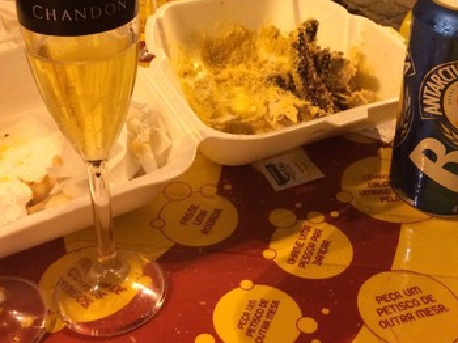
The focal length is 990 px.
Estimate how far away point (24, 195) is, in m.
0.581
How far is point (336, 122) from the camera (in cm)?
62.5
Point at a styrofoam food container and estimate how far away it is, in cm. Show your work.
Position in the image: (283, 17)
Edges: (147, 43), (401, 77)
Apparent span = √((401 - 147)² + (77 - 43)²) = 256 px
Real span ≈ 19.1 cm
Distance from the camera = focal length × real span / apparent span = 990 × 19.1 / 256 = 73.9 cm
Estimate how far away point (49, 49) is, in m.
0.497
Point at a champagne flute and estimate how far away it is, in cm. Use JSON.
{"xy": [88, 98], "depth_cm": 50.1}
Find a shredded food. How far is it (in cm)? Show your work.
Position in the image: (266, 80)
Edges: (177, 75), (373, 93)
Apparent span = √((373 - 177)² + (93 - 75)²) = 197 px
Real span ≈ 13.4 cm
Distance from the camera = focal length × real span / apparent span = 990 × 13.4 / 197 = 67.3 cm
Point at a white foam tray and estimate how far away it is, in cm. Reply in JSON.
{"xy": [151, 88], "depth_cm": 64.4}
